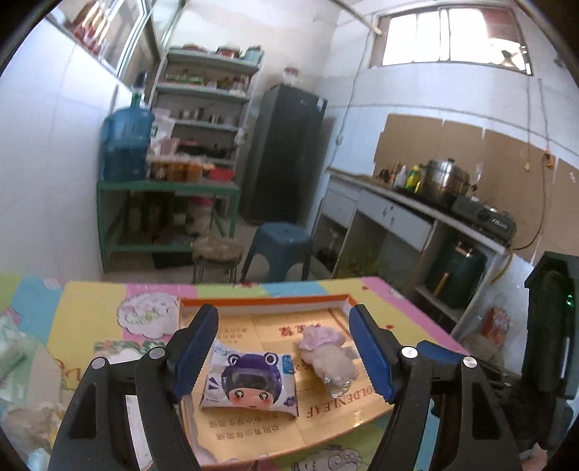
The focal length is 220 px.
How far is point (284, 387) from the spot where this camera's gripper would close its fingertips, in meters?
0.125

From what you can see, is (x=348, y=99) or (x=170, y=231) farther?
(x=348, y=99)

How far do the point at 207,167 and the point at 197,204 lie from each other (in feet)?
1.384

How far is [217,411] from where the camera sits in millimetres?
177

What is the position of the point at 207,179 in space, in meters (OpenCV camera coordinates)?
(-0.485, -0.426, 1.283)

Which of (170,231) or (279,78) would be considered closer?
(170,231)

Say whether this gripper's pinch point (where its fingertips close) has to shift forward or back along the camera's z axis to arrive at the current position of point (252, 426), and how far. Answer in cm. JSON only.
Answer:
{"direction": "forward", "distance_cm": 4.1}

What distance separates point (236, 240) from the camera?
1.941m

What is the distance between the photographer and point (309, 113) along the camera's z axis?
1.973 metres

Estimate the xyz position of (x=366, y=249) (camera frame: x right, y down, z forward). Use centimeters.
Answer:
(53.5, 1.3, 142.5)

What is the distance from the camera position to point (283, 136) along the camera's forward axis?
2.017 m

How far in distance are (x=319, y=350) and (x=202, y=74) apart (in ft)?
8.850

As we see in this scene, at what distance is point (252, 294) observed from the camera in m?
0.399

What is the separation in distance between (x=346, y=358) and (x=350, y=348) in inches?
2.96

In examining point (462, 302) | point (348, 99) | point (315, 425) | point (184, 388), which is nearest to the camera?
point (184, 388)

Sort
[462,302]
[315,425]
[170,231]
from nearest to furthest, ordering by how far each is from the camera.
[315,425] < [462,302] < [170,231]

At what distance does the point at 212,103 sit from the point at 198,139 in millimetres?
456

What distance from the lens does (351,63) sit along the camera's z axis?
1.869 m

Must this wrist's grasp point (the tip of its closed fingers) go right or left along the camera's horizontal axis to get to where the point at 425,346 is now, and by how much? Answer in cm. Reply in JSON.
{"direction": "right", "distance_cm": 14.3}

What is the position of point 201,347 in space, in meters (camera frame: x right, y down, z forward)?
(-0.038, 0.045, 0.089)

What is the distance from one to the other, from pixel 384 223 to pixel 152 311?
1071 mm

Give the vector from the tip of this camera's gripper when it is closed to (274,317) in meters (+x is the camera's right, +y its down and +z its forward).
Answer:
(-0.018, 0.077, 0.218)

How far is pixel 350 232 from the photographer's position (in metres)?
1.298

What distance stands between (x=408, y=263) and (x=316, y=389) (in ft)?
4.149

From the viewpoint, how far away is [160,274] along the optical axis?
1214mm

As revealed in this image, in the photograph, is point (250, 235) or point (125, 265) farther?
point (250, 235)

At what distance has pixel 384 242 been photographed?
4.763ft
